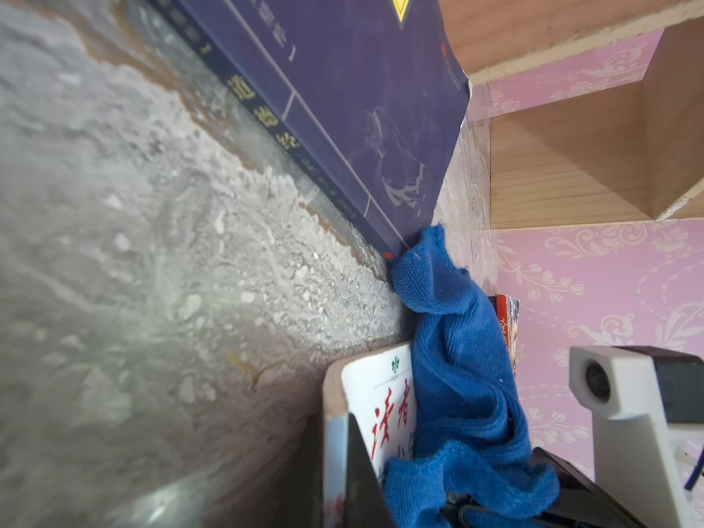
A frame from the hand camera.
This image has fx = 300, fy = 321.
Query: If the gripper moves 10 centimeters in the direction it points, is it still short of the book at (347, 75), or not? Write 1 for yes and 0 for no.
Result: 0
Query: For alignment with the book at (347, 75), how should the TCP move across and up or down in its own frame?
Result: Move the gripper 5 millimeters right and 95 millimeters up.
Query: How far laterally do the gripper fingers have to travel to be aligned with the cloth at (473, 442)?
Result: 69 millimeters right, approximately.
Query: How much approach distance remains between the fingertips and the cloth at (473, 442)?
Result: About 30 millimeters along the axis.
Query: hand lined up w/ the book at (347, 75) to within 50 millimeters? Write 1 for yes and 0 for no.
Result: 0
